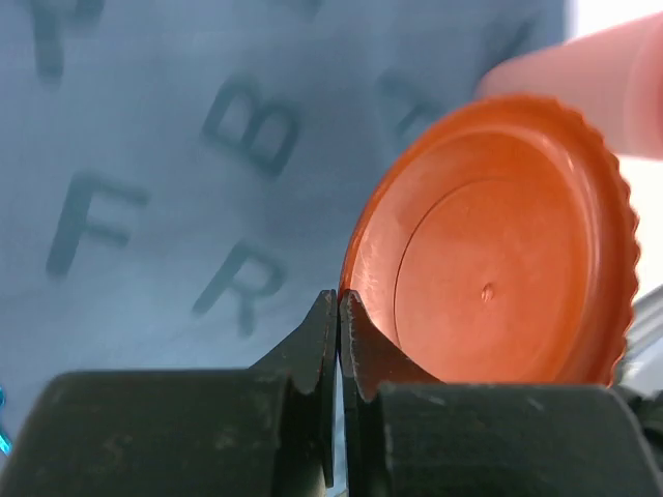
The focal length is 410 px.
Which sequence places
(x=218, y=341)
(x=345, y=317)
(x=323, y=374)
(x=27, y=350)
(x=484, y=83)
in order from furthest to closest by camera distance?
1. (x=484, y=83)
2. (x=218, y=341)
3. (x=27, y=350)
4. (x=345, y=317)
5. (x=323, y=374)

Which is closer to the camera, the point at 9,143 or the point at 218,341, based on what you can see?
the point at 9,143

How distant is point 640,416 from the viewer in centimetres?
42.4

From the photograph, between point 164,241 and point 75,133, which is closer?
point 75,133

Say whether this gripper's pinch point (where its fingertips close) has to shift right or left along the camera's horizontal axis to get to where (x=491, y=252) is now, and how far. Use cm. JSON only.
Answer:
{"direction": "right", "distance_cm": 7.0}

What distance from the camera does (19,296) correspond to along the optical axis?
0.205 metres

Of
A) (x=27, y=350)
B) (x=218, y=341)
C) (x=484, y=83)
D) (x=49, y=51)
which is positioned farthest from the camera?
(x=484, y=83)

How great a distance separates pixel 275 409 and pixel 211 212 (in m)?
0.219

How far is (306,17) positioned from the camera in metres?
0.240

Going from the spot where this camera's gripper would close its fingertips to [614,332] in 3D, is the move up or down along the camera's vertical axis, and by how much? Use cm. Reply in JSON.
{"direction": "down", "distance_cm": 2.3}

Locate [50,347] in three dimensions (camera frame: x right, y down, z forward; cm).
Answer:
(-15.5, 5.3, 21.7)

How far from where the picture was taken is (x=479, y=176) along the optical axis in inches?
6.93

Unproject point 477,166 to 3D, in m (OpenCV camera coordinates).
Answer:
(0.060, -0.036, 0.174)

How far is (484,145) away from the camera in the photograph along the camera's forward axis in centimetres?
17.1

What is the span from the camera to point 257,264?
0.261 meters

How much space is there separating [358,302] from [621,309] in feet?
0.506

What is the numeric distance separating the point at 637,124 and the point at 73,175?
30.4 centimetres

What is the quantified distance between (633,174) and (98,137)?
52.4 centimetres

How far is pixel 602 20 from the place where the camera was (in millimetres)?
368

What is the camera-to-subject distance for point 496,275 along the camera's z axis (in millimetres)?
189

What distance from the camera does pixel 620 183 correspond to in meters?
0.191

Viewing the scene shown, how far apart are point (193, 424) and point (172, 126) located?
0.720ft

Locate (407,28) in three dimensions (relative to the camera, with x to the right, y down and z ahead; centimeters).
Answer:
(4.8, -15.1, 27.4)

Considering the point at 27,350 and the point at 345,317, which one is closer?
the point at 345,317

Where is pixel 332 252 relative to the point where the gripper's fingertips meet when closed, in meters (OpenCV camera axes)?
(-0.004, -0.017, 0.136)

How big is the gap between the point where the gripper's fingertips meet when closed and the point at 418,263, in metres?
0.041

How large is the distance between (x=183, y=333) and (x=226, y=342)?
28 mm
